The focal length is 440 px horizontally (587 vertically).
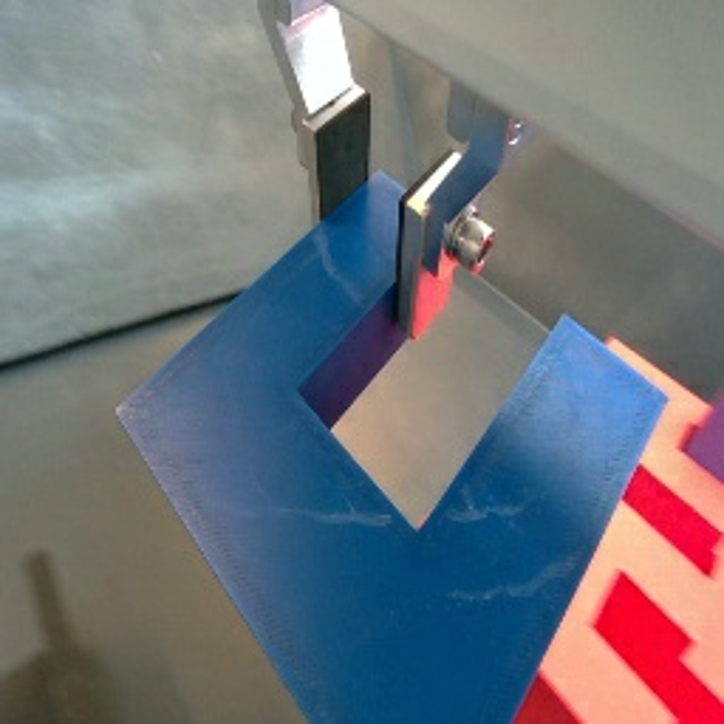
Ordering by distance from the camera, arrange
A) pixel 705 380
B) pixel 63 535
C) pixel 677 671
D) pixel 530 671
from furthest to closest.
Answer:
pixel 705 380 → pixel 63 535 → pixel 677 671 → pixel 530 671

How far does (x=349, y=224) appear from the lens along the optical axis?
0.148m

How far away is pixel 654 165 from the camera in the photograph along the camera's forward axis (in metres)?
0.061

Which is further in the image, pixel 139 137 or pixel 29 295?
pixel 139 137

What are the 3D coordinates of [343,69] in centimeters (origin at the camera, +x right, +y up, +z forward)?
(-0.3, 6.7, 13.5)

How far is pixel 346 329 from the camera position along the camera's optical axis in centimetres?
12.7

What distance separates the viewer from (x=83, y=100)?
30.1 centimetres

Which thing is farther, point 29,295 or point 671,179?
point 29,295

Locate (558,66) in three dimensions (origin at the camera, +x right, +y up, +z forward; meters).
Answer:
(0.030, 0.033, 0.064)

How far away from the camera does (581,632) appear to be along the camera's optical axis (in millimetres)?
166

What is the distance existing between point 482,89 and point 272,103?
0.365m

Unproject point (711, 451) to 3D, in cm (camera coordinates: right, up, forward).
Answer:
(19.9, -3.8, 24.4)

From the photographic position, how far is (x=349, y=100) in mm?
136

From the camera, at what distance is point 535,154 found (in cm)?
42.9

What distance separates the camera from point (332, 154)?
0.138 meters

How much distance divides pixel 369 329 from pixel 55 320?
0.235 metres

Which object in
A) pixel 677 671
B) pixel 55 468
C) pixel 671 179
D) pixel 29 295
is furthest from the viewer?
pixel 29 295

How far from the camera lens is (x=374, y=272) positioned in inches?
5.38

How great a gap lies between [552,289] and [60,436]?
0.406 meters

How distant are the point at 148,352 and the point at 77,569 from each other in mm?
124

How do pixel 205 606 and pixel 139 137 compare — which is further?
pixel 139 137

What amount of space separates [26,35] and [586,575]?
0.400 metres

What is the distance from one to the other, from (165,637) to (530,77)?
0.658 feet
